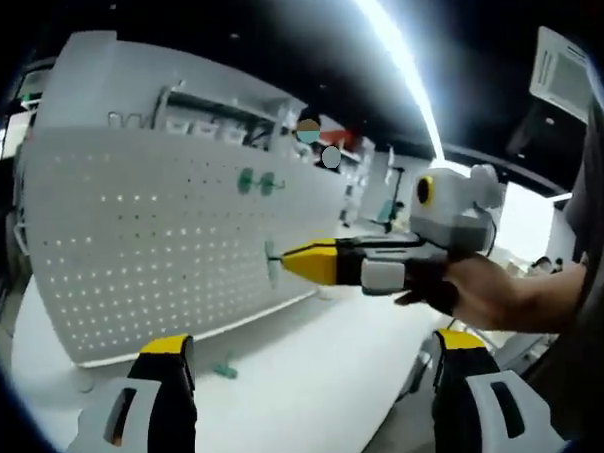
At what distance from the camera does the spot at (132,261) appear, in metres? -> Roughly 0.228 metres from the viewpoint.
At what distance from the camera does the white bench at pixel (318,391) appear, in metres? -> Roughly 0.292 metres from the viewpoint.
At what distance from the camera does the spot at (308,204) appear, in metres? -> Roughly 0.499 metres from the viewpoint.
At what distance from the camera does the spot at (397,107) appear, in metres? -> Roughly 3.084 metres from the viewpoint.
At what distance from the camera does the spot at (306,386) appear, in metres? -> Roughly 0.300 metres from the viewpoint.
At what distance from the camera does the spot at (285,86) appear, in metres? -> Roughly 2.972 metres from the viewpoint.
